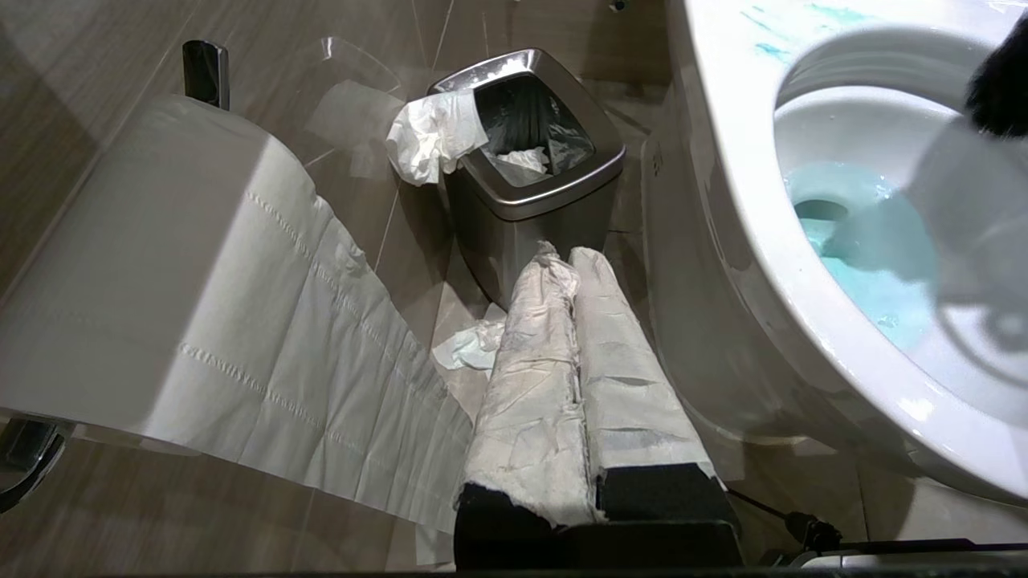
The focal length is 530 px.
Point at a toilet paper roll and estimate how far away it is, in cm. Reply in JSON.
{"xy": [205, 334], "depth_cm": 15.2}
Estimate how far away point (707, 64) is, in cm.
46.8
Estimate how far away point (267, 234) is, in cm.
17.5
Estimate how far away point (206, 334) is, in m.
0.15
